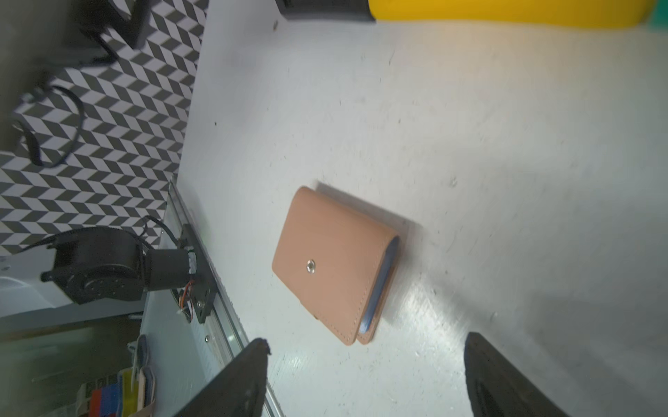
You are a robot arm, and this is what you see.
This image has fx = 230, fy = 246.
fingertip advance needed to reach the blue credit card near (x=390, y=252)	2.3 inches.
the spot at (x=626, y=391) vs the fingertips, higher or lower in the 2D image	Lower.
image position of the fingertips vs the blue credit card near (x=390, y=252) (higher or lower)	Lower.
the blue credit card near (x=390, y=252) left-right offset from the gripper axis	Right 1.1 inches.
